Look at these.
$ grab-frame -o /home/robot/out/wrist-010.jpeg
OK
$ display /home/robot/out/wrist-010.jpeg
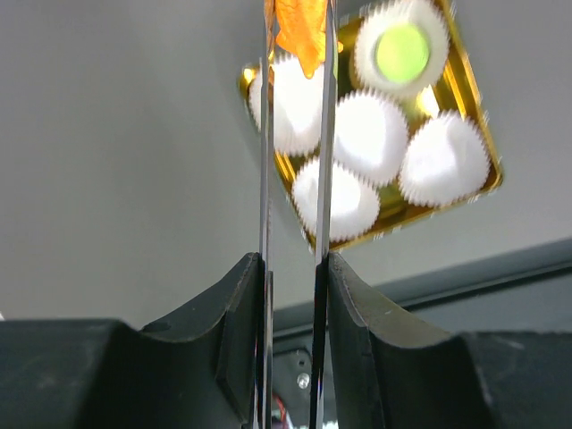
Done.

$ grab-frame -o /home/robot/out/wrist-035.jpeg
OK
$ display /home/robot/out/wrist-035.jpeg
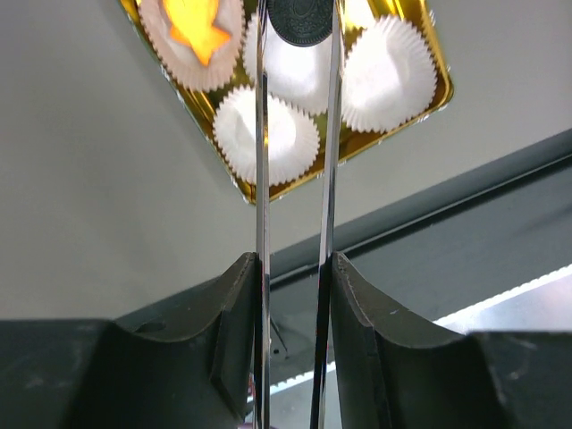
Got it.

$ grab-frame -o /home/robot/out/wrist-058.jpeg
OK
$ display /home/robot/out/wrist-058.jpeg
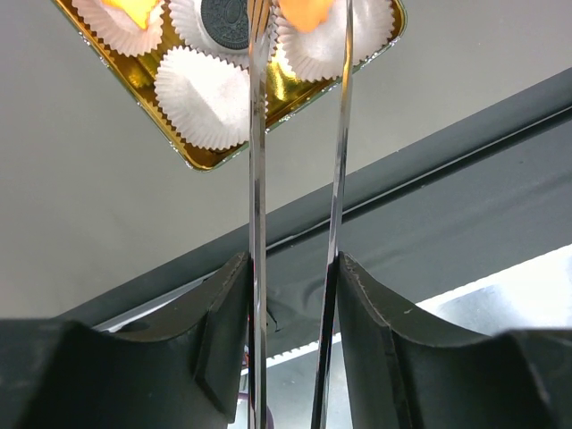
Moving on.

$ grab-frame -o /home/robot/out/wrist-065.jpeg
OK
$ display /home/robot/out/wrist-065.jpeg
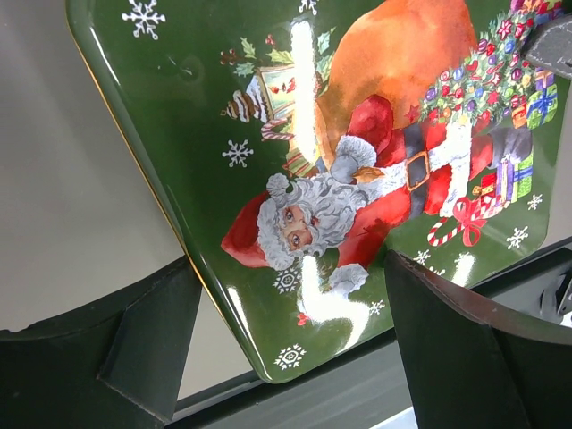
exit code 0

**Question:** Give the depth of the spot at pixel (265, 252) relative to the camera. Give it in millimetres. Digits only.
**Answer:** 122

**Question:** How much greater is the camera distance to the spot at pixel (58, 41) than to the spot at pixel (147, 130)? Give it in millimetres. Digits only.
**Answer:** 31

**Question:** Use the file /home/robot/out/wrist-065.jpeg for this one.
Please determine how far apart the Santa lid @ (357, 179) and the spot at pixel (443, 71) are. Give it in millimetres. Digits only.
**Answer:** 46

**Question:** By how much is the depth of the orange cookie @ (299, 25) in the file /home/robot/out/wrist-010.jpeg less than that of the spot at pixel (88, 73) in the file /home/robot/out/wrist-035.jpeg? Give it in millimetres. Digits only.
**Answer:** 59

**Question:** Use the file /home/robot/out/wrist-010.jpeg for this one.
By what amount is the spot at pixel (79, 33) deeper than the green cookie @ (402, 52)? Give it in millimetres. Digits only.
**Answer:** 44

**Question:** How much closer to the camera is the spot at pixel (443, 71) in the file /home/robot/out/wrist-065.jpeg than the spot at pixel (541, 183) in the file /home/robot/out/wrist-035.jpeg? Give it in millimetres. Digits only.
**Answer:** 226

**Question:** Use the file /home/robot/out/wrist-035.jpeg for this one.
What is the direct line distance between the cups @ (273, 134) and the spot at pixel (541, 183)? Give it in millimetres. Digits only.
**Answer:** 275

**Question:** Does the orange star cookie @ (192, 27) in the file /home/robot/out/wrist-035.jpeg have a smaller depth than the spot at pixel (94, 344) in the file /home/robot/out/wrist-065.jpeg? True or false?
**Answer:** false

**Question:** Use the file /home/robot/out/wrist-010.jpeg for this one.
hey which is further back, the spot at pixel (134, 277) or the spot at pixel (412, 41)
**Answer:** spot at pixel (134, 277)

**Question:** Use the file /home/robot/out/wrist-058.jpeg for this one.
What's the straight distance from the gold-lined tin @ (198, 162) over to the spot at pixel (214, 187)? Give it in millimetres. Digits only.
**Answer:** 61

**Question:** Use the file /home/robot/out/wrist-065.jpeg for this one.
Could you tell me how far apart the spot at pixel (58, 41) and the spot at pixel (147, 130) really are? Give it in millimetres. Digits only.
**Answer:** 67

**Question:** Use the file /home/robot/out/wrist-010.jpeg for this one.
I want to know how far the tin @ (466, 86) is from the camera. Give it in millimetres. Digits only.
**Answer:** 273

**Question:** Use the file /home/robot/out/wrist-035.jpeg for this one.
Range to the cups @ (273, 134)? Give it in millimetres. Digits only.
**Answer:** 263

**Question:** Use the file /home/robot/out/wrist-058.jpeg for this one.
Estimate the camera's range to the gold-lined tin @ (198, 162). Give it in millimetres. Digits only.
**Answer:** 253

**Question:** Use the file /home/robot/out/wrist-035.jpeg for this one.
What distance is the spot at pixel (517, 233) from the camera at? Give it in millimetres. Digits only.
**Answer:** 358

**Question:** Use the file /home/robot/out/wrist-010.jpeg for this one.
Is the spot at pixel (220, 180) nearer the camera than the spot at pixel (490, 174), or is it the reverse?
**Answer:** spot at pixel (490, 174)

